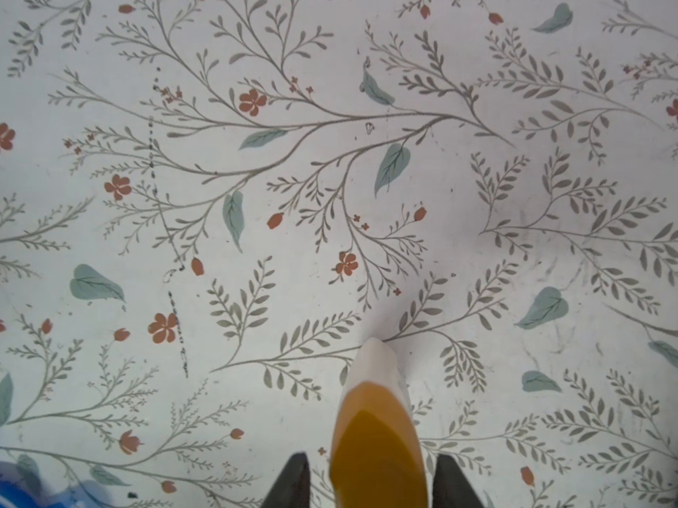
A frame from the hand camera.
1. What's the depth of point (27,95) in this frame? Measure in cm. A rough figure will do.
24
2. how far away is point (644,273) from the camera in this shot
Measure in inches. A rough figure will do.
8
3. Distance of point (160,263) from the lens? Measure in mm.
219
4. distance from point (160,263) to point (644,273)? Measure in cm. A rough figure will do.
29
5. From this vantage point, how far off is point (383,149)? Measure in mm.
219
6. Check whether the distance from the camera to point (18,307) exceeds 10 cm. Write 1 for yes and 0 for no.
1
